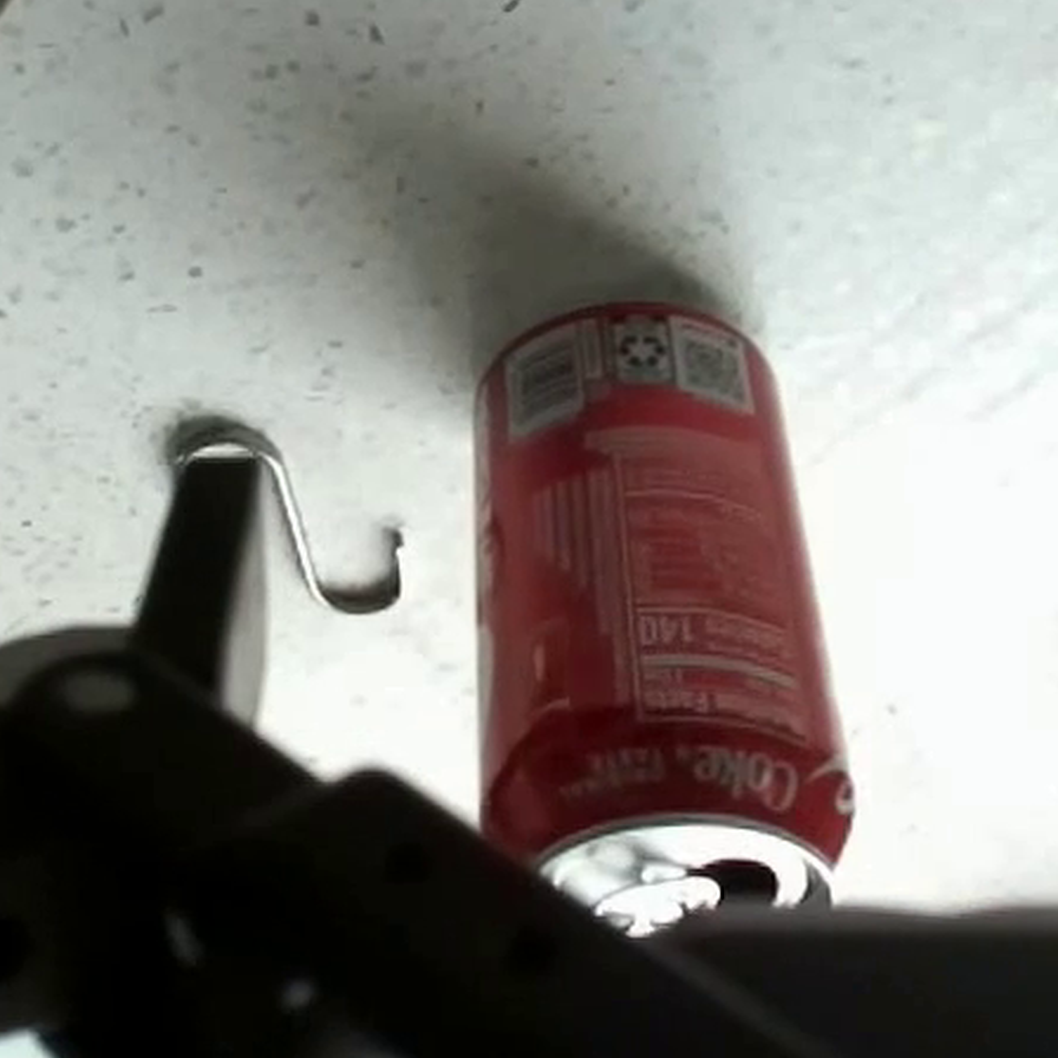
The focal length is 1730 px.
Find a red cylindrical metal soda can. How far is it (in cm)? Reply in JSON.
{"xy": [662, 749], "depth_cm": 27.9}
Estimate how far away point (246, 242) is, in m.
0.35
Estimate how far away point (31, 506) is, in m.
0.41
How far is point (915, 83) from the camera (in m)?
0.32
